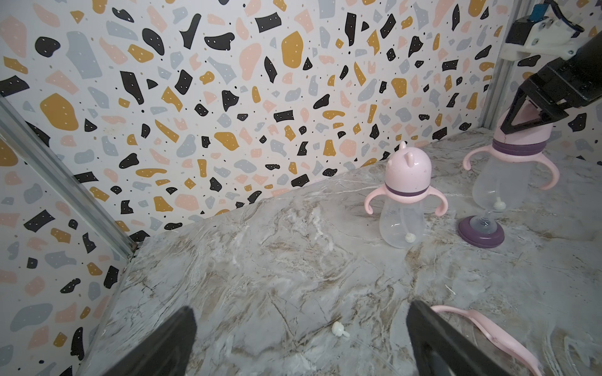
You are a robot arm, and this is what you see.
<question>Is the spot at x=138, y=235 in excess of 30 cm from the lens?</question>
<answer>yes</answer>
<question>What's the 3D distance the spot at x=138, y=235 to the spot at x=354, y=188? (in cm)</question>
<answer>The estimated distance from the spot at x=354, y=188 to the spot at x=138, y=235 is 64.1 cm.</answer>
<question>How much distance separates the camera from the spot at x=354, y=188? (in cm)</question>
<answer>The distance from the camera to the spot at x=354, y=188 is 59.0 cm.</answer>
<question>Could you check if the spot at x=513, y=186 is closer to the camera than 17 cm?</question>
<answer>no</answer>
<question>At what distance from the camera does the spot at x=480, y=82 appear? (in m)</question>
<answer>The estimated depth of the spot at x=480, y=82 from the camera is 0.656 m.</answer>
